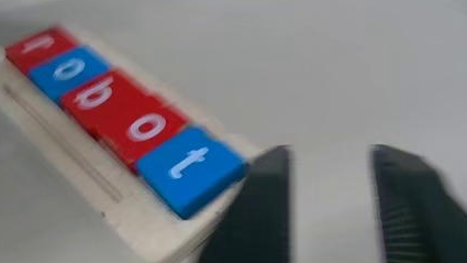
[request] If the image were mirrored left to right before planning, on which side, right or left, would the red tile at [46, 44] appear?
[reply] right
[request] Seen by the camera, which item is not farther right, the red tile at [46, 44] or the blue block at [192, 167]?
[reply] the red tile
[request] Printing this photo line by line beginning at the top, would the blue block at [192, 167] start printing earlier than the red tile at [46, 44]?
[reply] no
